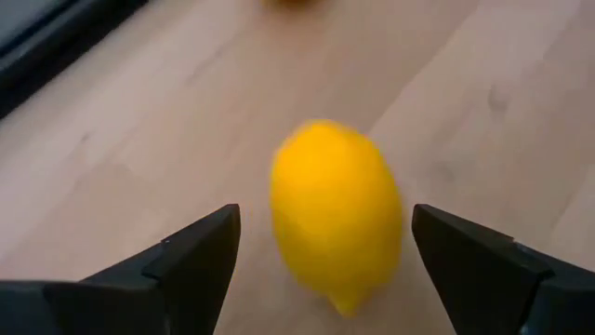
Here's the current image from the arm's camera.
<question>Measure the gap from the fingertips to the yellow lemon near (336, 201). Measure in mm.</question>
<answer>20</answer>
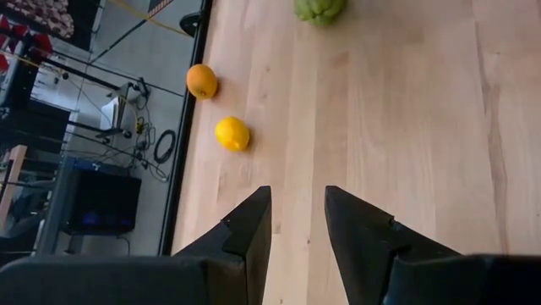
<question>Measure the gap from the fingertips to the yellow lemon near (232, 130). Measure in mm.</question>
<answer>330</answer>
